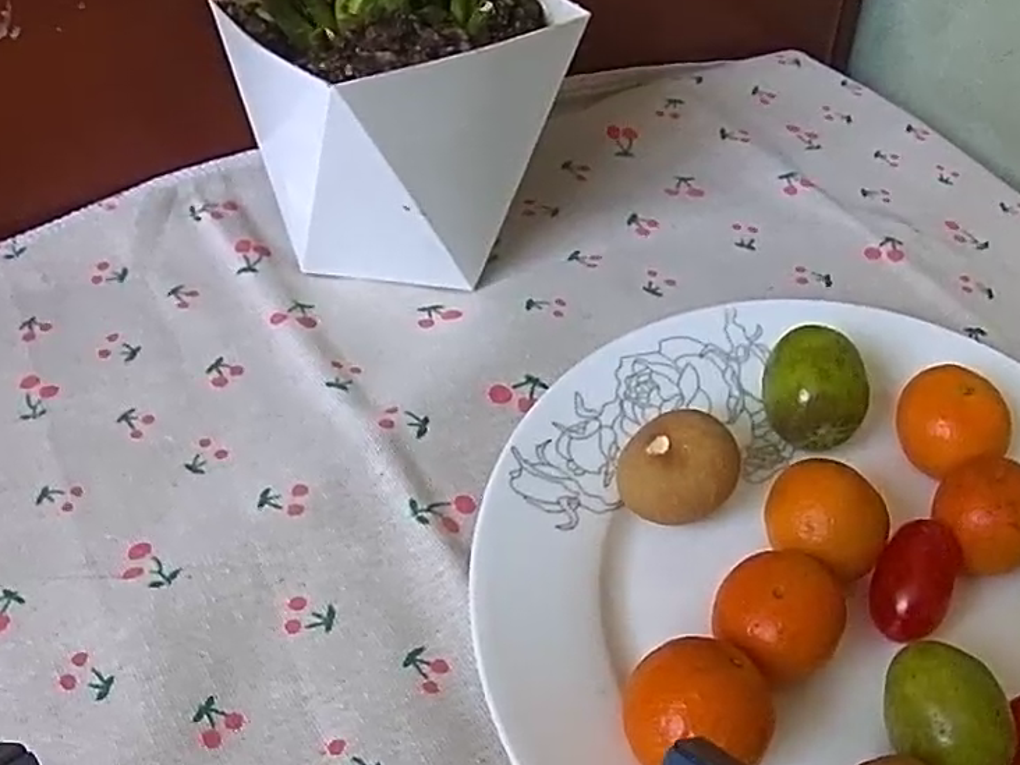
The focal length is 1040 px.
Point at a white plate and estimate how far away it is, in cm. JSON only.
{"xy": [578, 588], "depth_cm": 23.4}
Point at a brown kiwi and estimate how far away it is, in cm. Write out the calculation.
Position in the image: (680, 463)
Edges: (678, 410), (678, 524)
Size in pixels = 524 − 410 = 114 px
Actual size ≈ 2.7 cm
Distance from the camera = focal length × actual size / size in pixels = 1040 × 2.7 / 114 = 24.6 cm
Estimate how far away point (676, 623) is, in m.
0.23
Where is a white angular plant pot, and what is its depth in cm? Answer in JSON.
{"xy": [393, 173], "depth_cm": 27.3}
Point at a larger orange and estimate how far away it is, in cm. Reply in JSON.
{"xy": [696, 683], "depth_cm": 19.2}
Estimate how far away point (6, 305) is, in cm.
32.7
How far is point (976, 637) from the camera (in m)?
0.22
